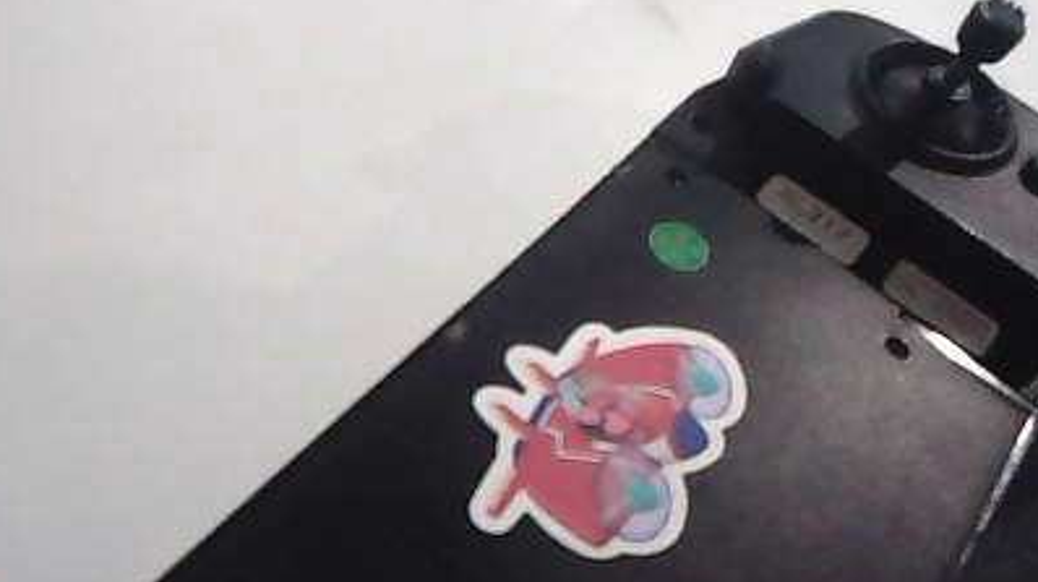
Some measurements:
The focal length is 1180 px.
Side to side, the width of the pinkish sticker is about 1.4 inches.
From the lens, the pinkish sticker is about 6.9 inches away.
